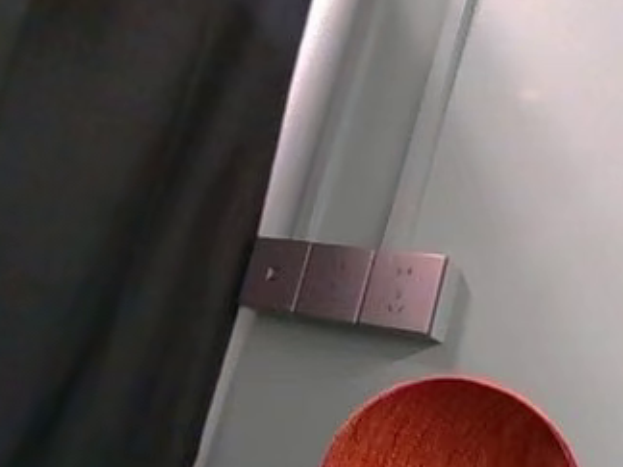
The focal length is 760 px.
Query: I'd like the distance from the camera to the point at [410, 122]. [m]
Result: Roughly 0.913 meters.
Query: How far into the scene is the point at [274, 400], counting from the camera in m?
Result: That's 0.875 meters.
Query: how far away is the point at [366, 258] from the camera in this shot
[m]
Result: 0.817 meters from the camera.
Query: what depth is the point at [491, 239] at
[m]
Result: 0.794 meters, roughly.
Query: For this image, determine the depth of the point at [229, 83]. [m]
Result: Approximately 0.938 meters.
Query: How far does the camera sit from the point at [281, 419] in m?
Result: That's 0.859 meters.
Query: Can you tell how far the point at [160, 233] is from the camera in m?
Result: The depth is 0.882 meters.
